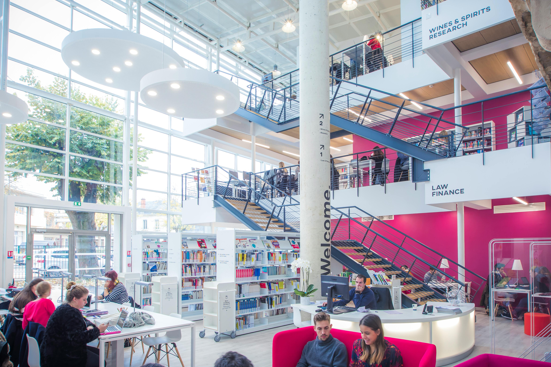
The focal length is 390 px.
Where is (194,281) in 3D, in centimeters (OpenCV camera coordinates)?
(-201, 245, 991)

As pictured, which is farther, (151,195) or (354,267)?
(151,195)

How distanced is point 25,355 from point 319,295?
15.0 ft

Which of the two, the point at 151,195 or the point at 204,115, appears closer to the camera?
the point at 204,115

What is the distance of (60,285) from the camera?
12849mm

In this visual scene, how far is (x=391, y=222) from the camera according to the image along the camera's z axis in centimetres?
1328

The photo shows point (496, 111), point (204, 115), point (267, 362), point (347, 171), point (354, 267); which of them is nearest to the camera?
point (267, 362)

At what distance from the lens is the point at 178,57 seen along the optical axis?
6.78 meters

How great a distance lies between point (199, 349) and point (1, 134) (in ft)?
27.7

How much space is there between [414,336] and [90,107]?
41.4 feet

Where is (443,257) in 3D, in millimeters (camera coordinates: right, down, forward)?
(4130, 1818, 9477)

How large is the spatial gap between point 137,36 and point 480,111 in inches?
356

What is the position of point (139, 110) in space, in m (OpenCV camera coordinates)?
(-5.11, -2.77, 14.94)

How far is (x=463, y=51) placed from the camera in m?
9.34

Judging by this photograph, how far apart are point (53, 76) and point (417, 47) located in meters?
11.3

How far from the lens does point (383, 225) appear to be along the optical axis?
13297mm

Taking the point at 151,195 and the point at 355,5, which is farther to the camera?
the point at 151,195

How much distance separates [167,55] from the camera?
6509 millimetres

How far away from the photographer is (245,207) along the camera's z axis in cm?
1226

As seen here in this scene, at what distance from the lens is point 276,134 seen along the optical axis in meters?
14.4

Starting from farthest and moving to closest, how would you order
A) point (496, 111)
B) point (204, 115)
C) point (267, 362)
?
point (496, 111) > point (204, 115) > point (267, 362)

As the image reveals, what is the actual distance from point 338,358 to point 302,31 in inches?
253

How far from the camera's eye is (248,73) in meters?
19.1
